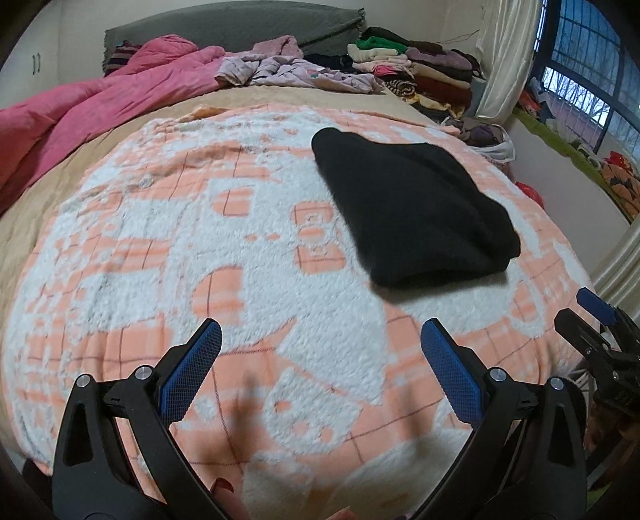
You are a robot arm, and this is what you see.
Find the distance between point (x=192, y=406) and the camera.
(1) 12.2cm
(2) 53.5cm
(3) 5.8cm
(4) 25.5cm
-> (1)
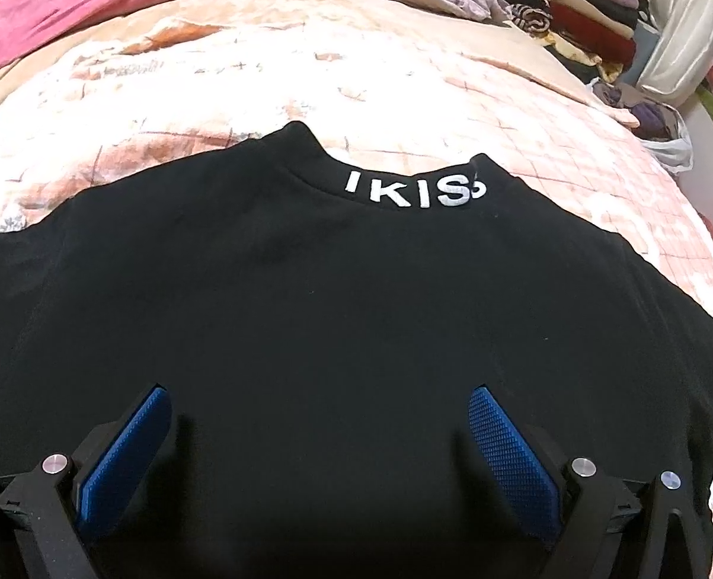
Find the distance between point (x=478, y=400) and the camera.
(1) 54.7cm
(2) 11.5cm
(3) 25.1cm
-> (2)
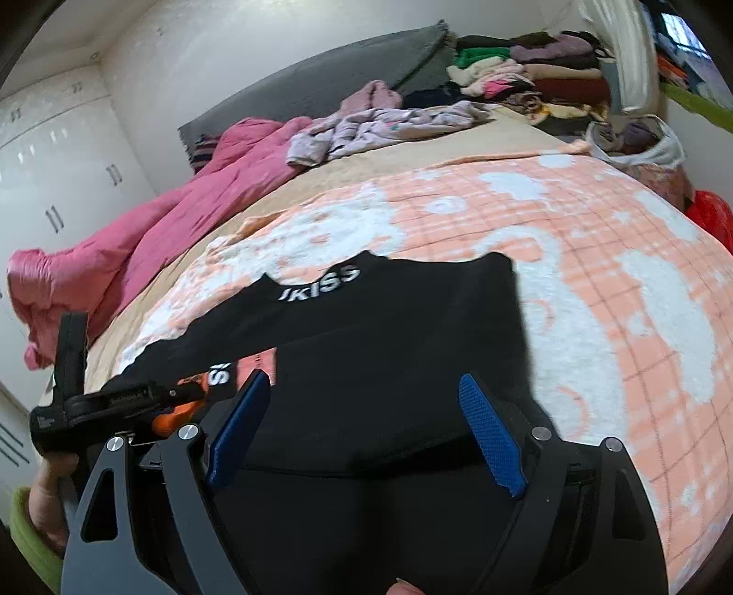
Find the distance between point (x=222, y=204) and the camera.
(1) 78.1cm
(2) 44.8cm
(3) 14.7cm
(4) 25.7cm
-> (1)
